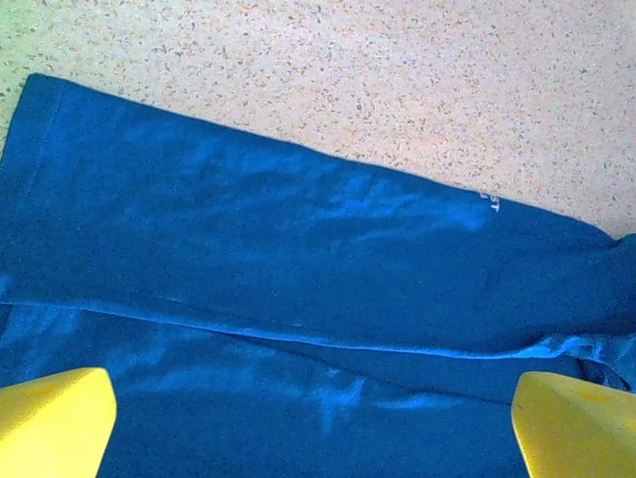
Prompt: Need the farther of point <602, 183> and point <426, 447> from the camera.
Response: Point <602, 183>, it's more distant.

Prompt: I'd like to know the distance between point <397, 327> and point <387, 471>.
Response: My estimate is 9.0 cm.

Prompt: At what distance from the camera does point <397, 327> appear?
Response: Roughly 29.8 cm.

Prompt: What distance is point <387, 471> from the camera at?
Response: Around 27.7 cm.

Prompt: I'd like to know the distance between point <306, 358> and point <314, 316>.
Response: They're about 2.6 cm apart.

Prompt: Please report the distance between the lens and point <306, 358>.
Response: Close to 27.1 cm.

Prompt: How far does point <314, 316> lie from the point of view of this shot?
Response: Depth: 27.9 cm.

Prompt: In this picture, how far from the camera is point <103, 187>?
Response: 25.1 cm.

